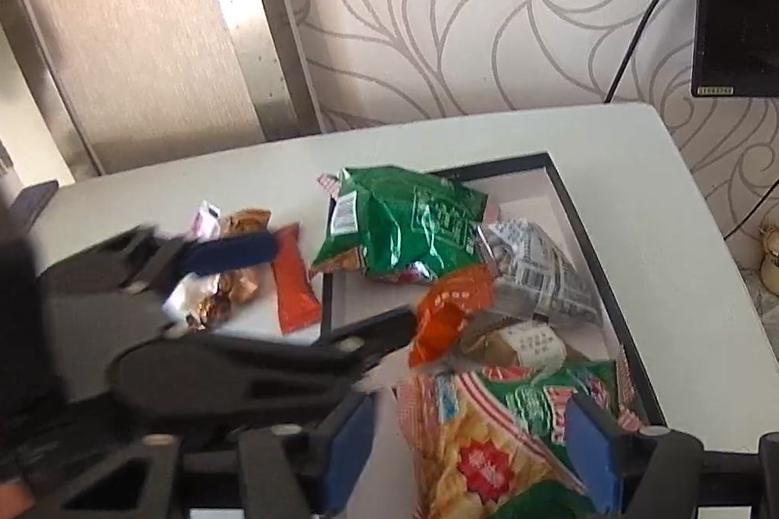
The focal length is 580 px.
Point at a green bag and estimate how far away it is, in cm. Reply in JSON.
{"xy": [396, 222], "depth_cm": 36.1}
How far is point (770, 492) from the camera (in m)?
0.07
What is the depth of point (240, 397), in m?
0.17
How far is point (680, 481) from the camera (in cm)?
7.7
